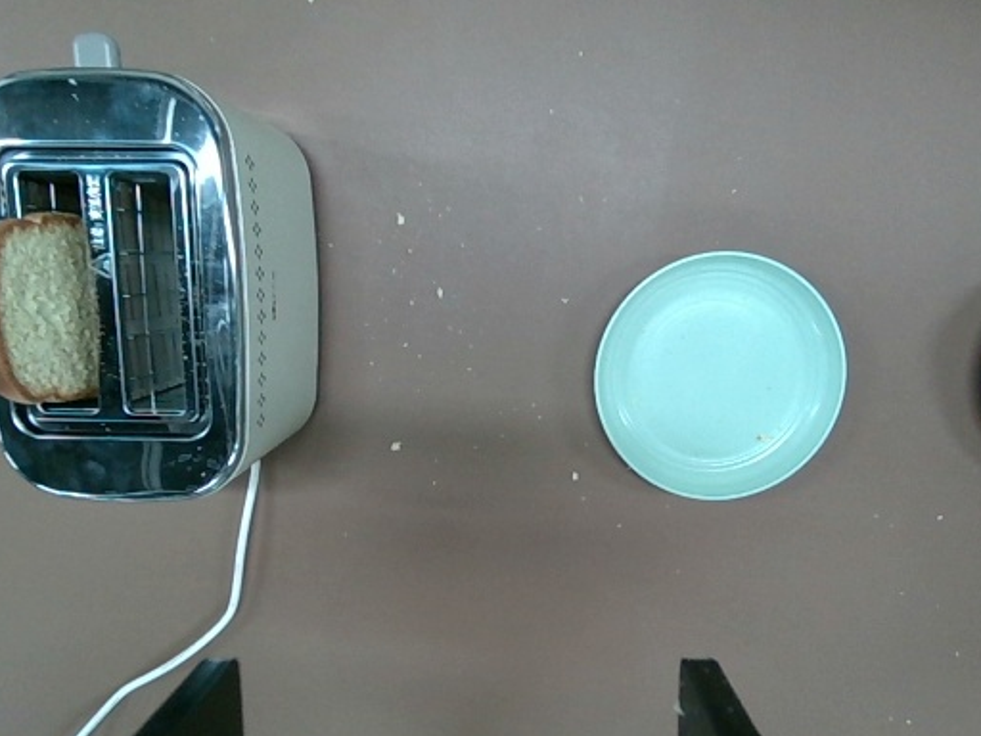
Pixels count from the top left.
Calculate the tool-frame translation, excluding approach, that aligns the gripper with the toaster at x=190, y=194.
left 16.8 centimetres, up 15.1 centimetres
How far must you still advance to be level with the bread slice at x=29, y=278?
24.0 centimetres
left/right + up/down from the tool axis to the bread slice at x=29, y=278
left 24.8 centimetres, up 10.3 centimetres
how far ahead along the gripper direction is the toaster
26.0 centimetres
